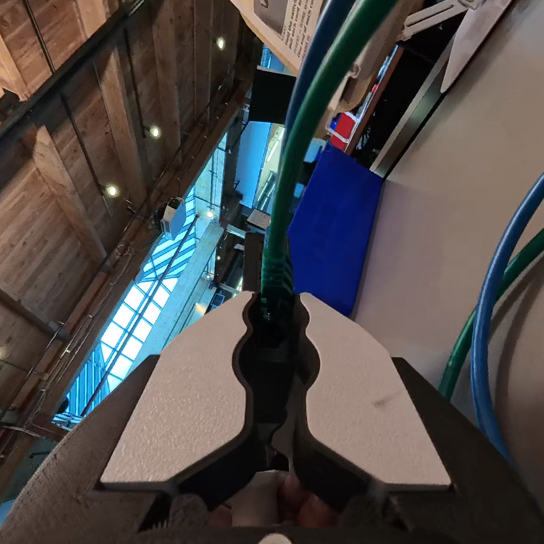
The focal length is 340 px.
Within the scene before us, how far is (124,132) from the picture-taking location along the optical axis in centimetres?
467.5

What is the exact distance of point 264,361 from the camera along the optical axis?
0.132 m

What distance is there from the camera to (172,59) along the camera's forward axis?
509.2cm

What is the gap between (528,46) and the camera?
261mm

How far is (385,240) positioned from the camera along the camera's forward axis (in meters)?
0.385

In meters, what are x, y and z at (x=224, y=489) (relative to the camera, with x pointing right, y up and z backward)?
(-0.010, -0.046, -0.067)

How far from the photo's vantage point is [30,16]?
313.2 centimetres

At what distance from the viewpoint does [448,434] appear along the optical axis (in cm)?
6.8

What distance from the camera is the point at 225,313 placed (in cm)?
11.2

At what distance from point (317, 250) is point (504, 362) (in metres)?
0.282

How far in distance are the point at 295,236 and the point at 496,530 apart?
363 mm

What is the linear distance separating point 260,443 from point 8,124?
338.7 centimetres

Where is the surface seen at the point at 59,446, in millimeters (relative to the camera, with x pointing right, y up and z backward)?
(-43, -36, -66)

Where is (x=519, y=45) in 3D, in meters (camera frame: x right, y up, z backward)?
(0.182, 0.163, -0.274)

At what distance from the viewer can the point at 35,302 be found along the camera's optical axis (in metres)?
4.437
